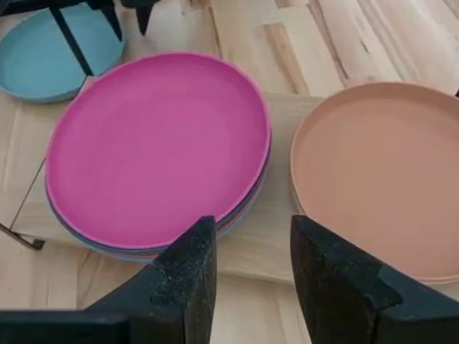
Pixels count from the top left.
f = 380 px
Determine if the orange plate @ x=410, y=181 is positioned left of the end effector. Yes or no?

No

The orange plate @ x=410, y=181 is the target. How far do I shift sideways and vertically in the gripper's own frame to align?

Right 152 mm and down 75 mm

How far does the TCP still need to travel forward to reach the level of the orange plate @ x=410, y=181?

211 mm

